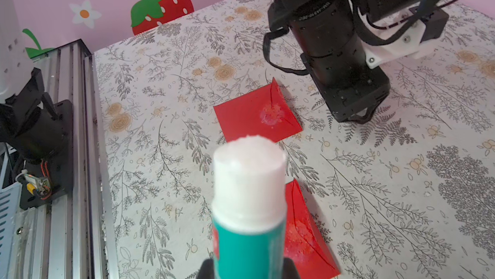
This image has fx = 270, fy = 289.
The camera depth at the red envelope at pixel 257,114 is 0.429 metres.
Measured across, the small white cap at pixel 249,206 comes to 0.016 metres.
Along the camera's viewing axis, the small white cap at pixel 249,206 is 0.060 metres out.
